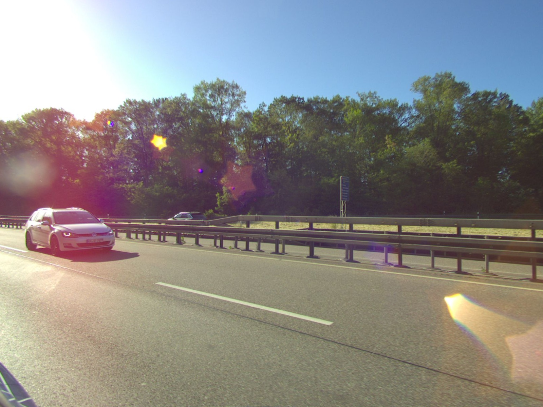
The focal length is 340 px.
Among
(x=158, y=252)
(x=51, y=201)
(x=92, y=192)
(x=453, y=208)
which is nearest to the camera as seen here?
(x=158, y=252)

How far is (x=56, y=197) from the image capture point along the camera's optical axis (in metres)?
72.2

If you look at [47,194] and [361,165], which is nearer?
[361,165]

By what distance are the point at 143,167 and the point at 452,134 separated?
217 ft

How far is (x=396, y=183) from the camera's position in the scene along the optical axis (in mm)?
48673

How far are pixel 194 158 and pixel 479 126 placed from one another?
52.9 m

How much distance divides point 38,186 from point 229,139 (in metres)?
43.7

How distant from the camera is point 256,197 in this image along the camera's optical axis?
56258mm

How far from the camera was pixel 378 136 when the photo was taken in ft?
255

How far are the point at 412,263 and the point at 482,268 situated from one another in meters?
2.05

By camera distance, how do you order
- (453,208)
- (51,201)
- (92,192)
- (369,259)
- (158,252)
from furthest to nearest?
(51,201)
(92,192)
(453,208)
(369,259)
(158,252)

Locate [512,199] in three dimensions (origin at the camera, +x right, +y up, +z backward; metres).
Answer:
(32.75, 0.50, -46.53)

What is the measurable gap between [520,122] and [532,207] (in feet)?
110

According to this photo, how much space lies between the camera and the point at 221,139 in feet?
227

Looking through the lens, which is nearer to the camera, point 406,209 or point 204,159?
point 406,209

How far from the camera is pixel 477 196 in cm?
5111

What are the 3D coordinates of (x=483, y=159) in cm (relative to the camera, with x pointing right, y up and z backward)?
(3887, 775, -6277)

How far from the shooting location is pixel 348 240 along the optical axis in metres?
8.96

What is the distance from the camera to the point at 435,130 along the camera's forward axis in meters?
65.8

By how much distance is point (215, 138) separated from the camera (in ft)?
230

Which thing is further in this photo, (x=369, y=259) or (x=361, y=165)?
(x=361, y=165)

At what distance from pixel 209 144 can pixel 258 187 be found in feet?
60.8

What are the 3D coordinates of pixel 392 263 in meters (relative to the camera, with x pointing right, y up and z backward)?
(4.15, -2.00, -11.69)
